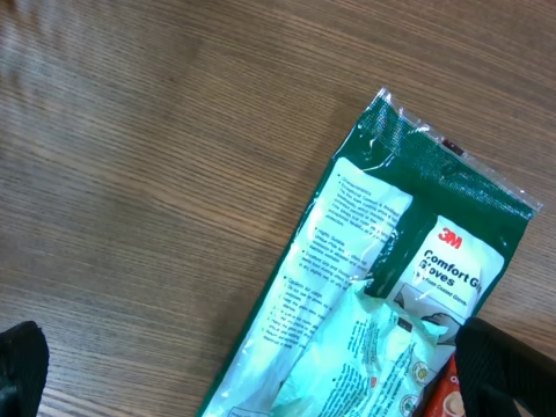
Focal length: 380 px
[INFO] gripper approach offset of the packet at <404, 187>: 5.5 in
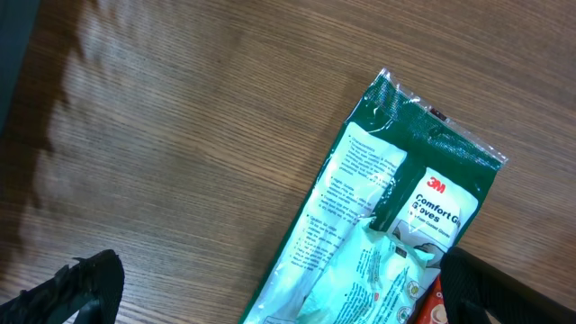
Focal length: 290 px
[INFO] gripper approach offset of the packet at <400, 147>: 5.5 in
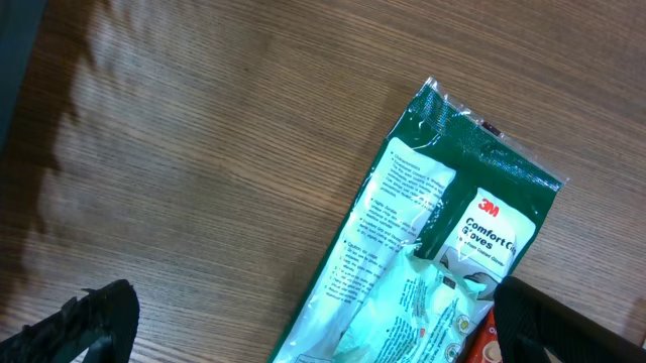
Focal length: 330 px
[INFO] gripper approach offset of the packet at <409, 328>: 2.7 in
